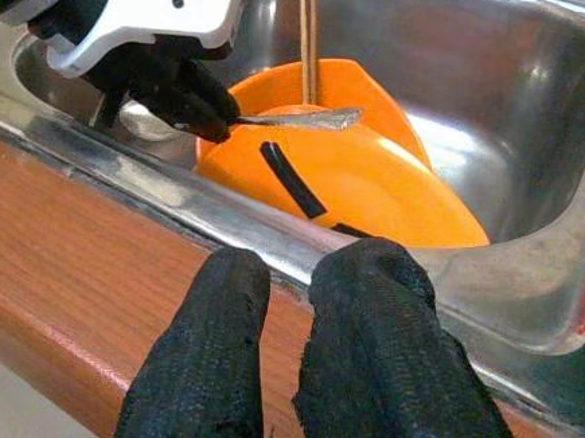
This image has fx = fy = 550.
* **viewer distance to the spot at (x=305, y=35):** 48.1 cm
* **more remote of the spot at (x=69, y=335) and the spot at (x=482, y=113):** The spot at (x=482, y=113)
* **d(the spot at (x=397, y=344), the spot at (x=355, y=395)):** 0.9 cm
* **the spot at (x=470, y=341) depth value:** 17.9 cm
